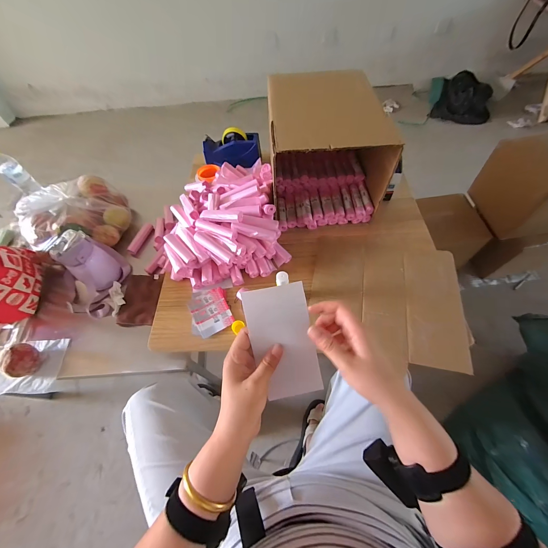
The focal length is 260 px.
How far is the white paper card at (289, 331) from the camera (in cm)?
33.4
